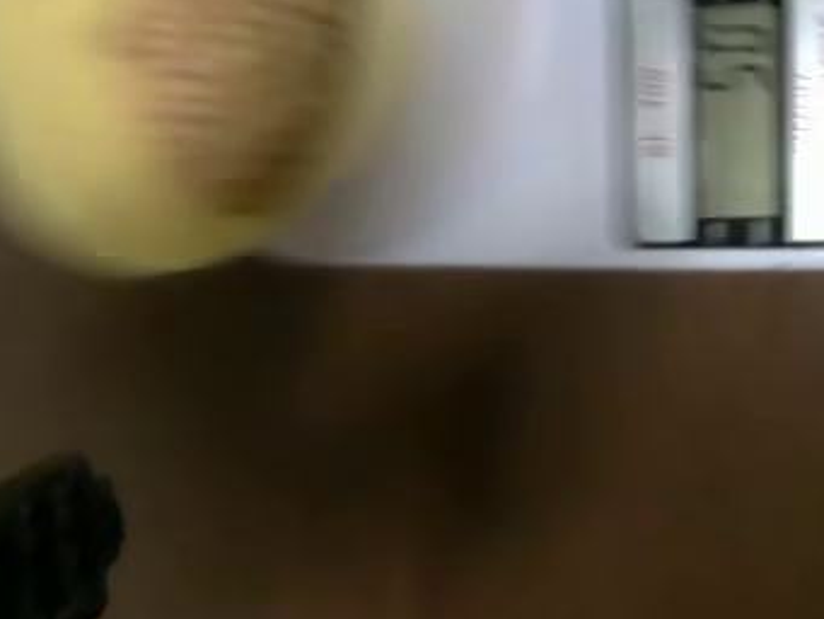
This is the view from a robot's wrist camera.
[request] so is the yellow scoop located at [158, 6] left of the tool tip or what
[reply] Yes.
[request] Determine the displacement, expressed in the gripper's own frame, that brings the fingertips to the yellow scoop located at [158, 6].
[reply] Left 9.1 cm; up 3.2 cm; forward 15.0 cm.
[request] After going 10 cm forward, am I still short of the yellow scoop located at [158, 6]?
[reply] Yes.
